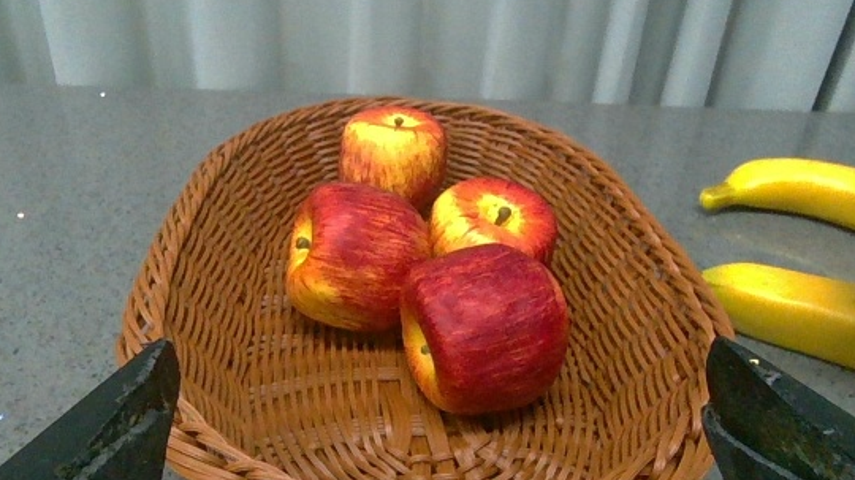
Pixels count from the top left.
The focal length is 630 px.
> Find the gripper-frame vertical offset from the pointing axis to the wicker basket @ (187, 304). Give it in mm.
99mm down
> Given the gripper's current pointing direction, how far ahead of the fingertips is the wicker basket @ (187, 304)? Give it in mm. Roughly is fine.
Roughly 139mm
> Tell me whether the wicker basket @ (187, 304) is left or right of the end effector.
Left
